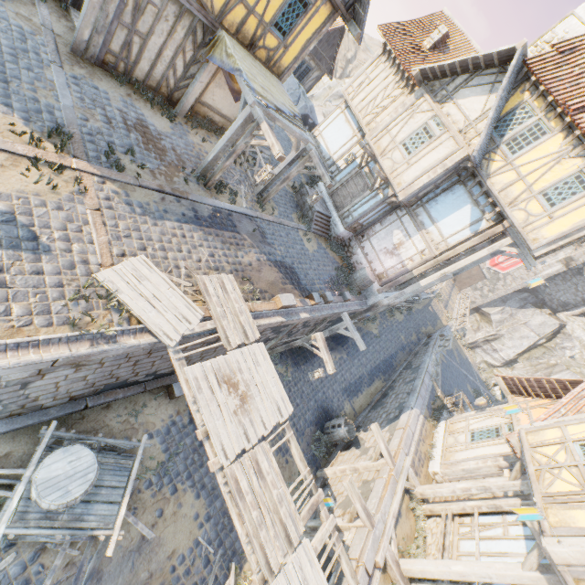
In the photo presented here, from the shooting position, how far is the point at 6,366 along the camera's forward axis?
165 inches

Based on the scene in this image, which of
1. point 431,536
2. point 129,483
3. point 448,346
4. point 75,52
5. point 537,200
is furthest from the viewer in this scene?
point 448,346

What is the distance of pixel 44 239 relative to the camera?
5.42 m

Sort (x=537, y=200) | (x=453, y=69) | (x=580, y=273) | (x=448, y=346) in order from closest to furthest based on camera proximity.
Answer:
(x=537, y=200) < (x=453, y=69) < (x=448, y=346) < (x=580, y=273)

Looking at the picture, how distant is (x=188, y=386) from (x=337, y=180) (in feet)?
43.7

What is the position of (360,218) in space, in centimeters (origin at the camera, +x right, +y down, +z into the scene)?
(346, -373, 1484)

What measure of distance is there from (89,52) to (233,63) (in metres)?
4.06

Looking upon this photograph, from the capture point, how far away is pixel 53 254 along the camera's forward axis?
17.8 ft

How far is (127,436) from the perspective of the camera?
777 centimetres

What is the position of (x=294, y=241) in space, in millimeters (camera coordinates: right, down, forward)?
(99, -2202, 12695)

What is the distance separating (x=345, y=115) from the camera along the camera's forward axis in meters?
17.4

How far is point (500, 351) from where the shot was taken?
131 ft

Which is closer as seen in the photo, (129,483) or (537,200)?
(129,483)

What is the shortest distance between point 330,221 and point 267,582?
13773mm

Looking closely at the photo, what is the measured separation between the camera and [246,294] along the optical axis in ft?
28.8

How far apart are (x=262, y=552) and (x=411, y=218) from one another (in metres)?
13.6

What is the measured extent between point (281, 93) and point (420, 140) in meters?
6.55

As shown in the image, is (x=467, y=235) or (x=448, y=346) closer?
(x=467, y=235)

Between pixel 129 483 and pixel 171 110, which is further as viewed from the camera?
pixel 171 110

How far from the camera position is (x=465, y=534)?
889cm

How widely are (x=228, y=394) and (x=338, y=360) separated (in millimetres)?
10922

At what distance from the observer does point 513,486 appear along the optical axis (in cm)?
848

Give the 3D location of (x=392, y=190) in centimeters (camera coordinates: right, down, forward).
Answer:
(470, -478, 1373)
